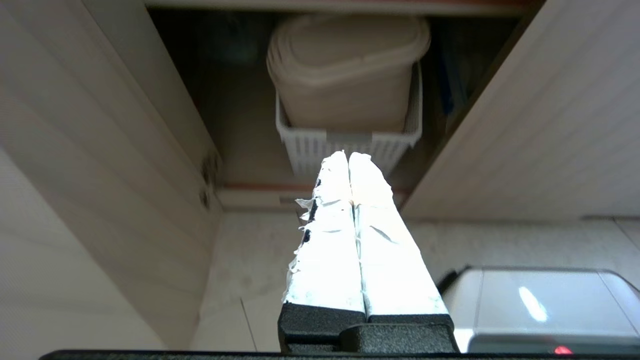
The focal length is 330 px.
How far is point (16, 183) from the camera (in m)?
0.245
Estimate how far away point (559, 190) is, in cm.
59.0
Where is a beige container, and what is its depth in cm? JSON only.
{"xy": [343, 56], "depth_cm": 47.1}
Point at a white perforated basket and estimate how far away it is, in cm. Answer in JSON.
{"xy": [312, 144], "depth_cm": 59.7}
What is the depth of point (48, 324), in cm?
28.7
